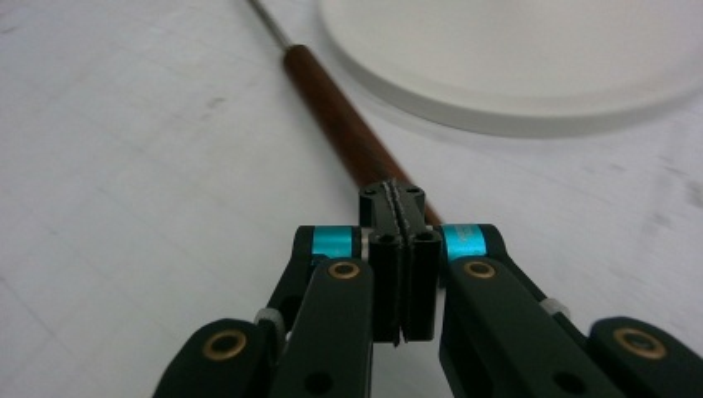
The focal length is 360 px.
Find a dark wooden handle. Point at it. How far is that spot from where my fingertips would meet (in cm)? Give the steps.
Where the fingertips would meet: at (379, 219), depth ≈ 11.2 cm
Dark wooden handle: at (372, 166), depth ≈ 11.4 cm
Forward = object depth − fingertip depth = 11.4 − 11.2 = 0.2 cm
Right of the fingertips ≈ -0.2 cm
Down from the fingertips ≈ -1.7 cm
Distance = √(forward² + right² + down²) = √(0.2² + (-0.2)² + (-1.7)²) = 1.7 cm
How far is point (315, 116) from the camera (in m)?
0.152
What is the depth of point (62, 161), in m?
0.171
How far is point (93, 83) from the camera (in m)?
0.199
